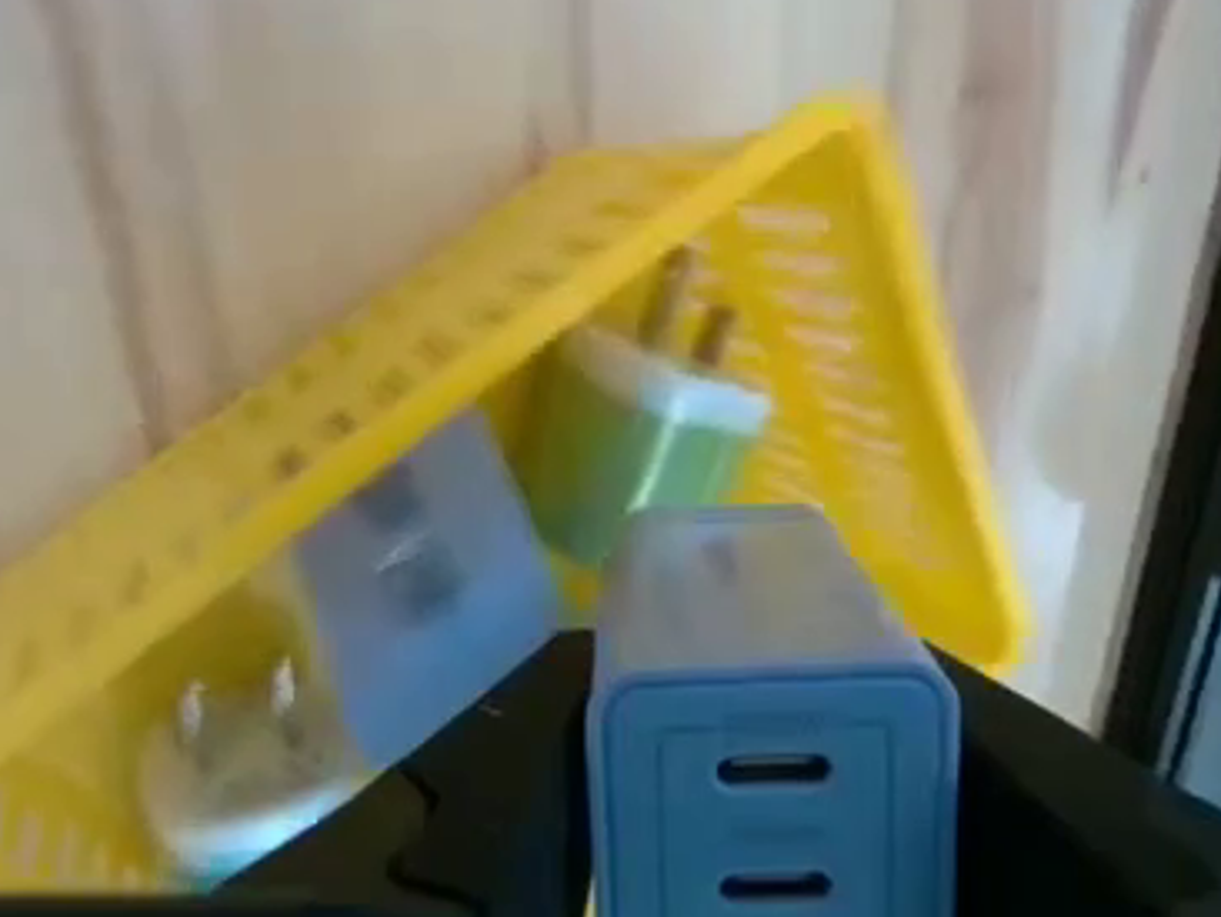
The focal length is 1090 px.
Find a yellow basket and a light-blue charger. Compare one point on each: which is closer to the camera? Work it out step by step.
Yellow basket: pixel (909, 358), depth ≈ 14.7 cm
Light-blue charger: pixel (762, 808), depth ≈ 7.7 cm
Depths: 7.7 < 14.7
Closer to the camera: light-blue charger
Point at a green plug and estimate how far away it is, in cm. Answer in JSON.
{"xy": [635, 421], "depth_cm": 15.8}
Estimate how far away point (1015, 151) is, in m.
0.217
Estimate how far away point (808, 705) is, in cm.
7.6
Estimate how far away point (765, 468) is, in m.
0.200
